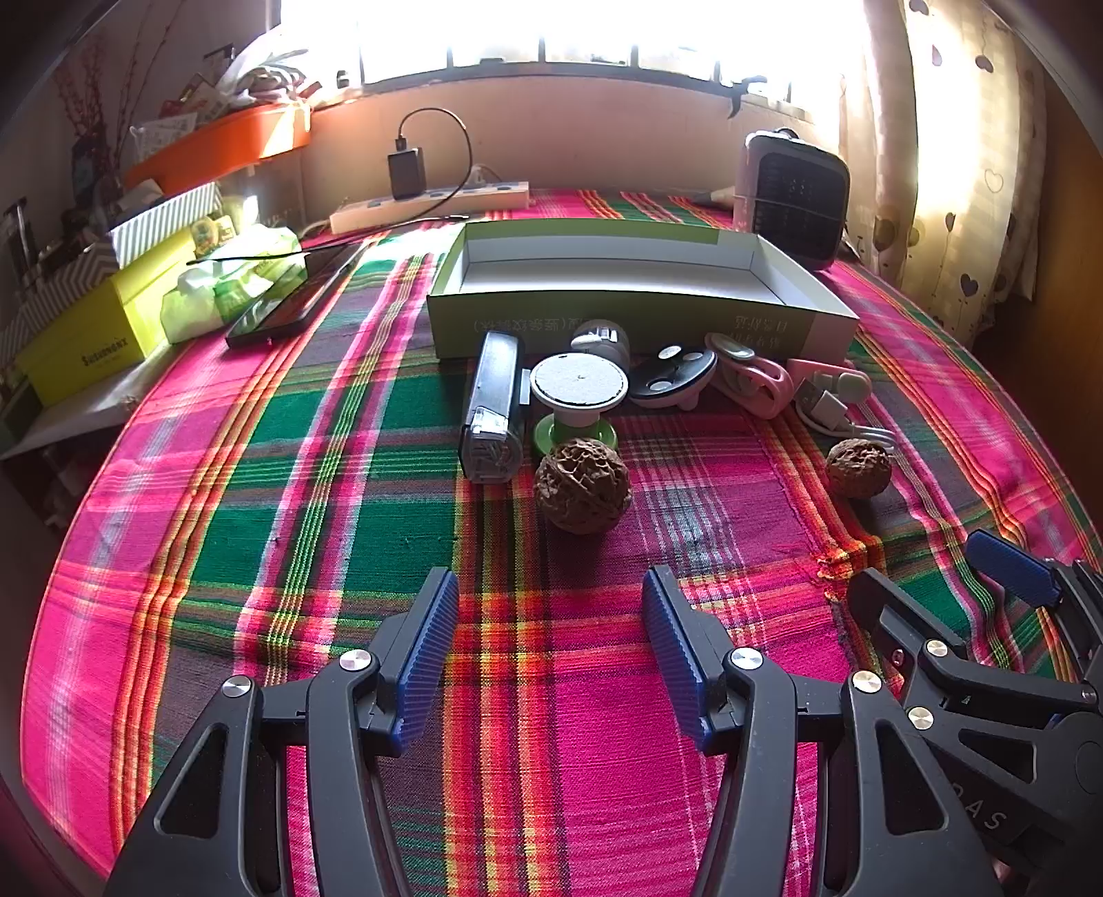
- If the power strip slides right in the image, does the sideways gap between it and the rounder walnut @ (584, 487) get smaller?
A) yes B) no
- A
- If the wrist camera were rolled a half turn about its viewing axis before the shot, which side of the black phone would the rounder walnut appear on, left or right?
A) left B) right
- A
- If a horizontal line swept down the image from its top edge, which would it touch first, the power strip or the rounder walnut?
A) the power strip B) the rounder walnut
- A
